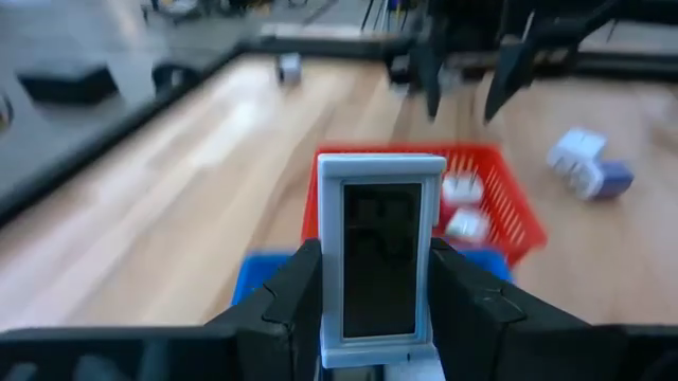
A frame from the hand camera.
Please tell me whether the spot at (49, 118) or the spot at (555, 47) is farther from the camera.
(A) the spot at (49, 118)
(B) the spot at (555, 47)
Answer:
(A)
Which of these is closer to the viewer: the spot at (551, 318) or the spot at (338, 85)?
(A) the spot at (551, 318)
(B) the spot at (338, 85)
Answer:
(A)
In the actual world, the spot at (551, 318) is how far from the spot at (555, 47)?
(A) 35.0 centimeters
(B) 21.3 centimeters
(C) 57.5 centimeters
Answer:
(A)
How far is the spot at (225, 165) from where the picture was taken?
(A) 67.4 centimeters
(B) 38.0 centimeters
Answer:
(B)
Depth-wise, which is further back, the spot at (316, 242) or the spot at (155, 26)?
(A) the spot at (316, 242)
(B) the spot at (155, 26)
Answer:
(B)
